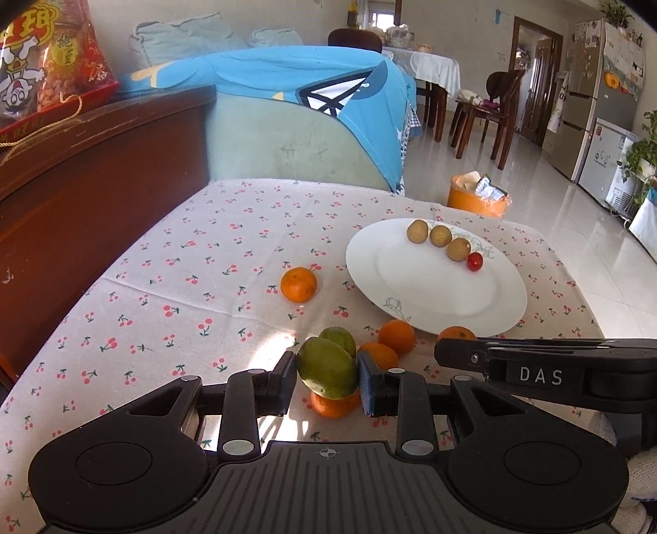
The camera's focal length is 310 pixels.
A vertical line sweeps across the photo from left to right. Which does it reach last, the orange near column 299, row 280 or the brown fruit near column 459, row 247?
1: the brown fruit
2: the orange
1
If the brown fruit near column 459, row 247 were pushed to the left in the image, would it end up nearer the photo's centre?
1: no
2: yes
2
